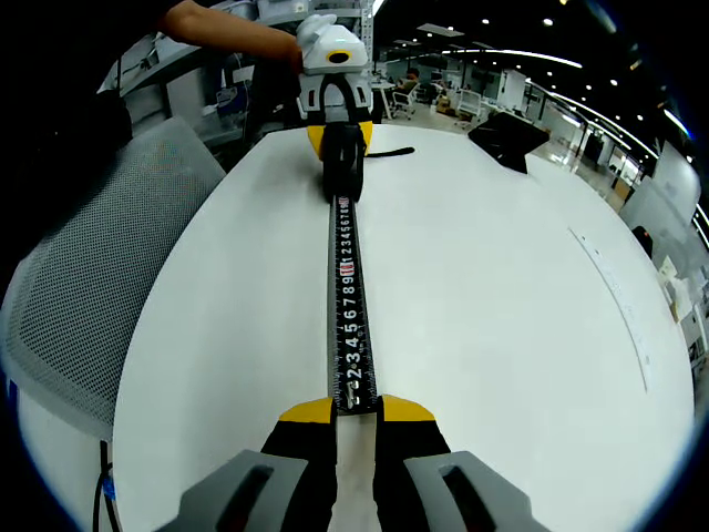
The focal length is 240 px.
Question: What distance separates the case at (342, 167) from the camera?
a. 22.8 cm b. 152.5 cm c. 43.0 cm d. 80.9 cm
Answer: a. 22.8 cm

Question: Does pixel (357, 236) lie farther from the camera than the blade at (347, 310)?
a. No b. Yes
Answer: b. Yes

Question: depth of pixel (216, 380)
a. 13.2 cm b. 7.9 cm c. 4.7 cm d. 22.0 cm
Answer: a. 13.2 cm

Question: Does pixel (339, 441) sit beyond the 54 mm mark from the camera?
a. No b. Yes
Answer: b. Yes

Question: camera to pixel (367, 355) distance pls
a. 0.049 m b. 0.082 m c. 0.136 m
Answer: c. 0.136 m

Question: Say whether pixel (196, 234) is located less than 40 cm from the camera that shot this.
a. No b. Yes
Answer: b. Yes

